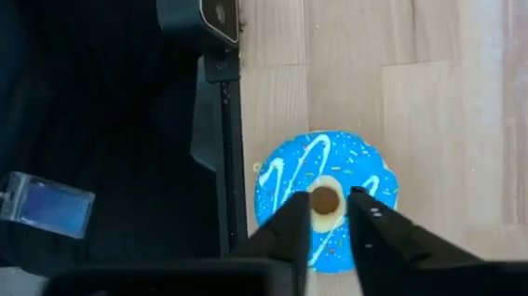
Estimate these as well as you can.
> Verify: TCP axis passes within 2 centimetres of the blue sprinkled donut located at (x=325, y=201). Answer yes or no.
No.
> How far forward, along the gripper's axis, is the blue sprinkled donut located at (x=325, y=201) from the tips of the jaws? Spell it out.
Five centimetres.
